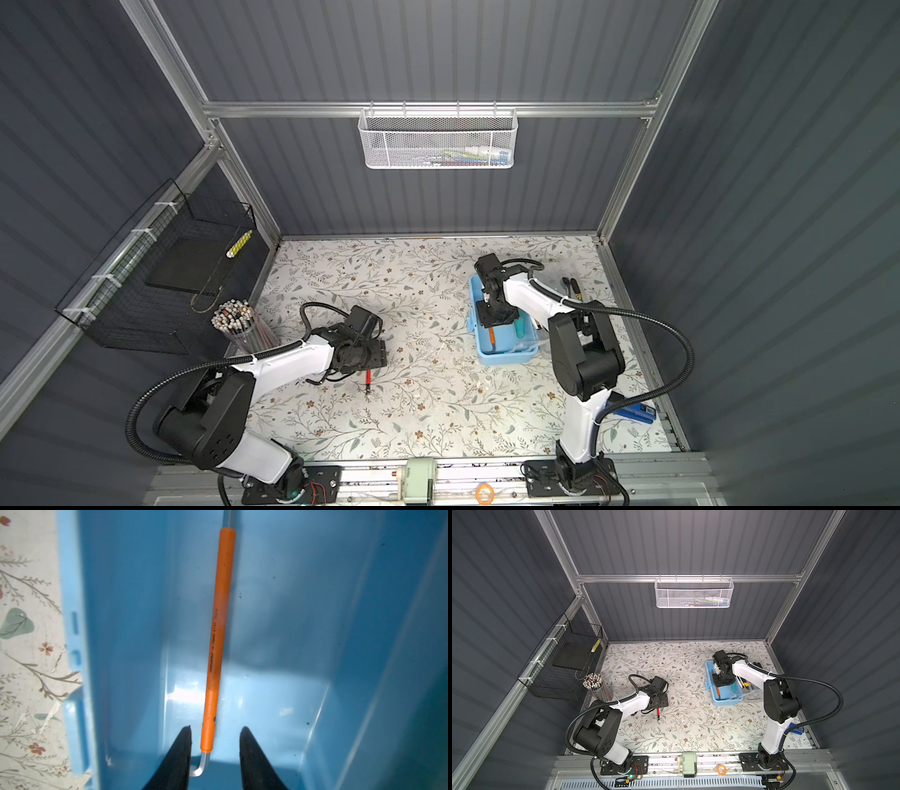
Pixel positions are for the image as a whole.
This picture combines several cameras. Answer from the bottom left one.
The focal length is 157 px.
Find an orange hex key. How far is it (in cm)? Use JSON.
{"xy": [219, 631], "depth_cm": 11.1}
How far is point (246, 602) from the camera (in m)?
0.114
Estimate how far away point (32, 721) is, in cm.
14.5
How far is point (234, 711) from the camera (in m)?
0.137
